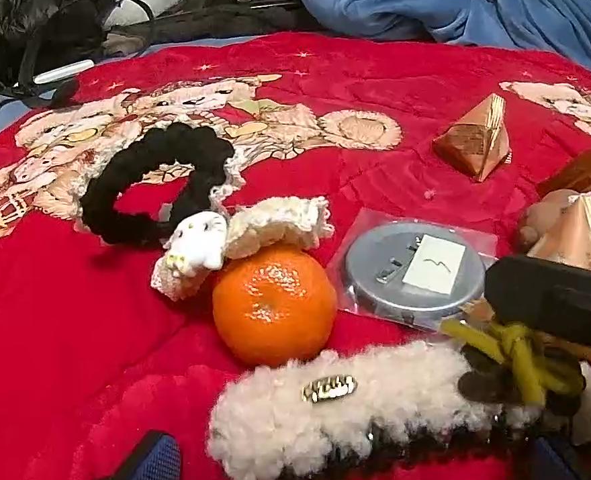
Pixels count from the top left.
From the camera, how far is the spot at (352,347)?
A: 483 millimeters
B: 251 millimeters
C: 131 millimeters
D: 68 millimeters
C: 131 millimeters
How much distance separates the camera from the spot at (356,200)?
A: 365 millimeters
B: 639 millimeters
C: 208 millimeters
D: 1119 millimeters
C: 208 millimeters
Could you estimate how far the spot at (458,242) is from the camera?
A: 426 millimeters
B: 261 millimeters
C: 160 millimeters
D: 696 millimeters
C: 160 millimeters
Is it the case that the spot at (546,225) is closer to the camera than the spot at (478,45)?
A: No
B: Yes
B: Yes
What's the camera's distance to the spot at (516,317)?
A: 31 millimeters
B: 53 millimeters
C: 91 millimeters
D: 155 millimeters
C: 91 millimeters
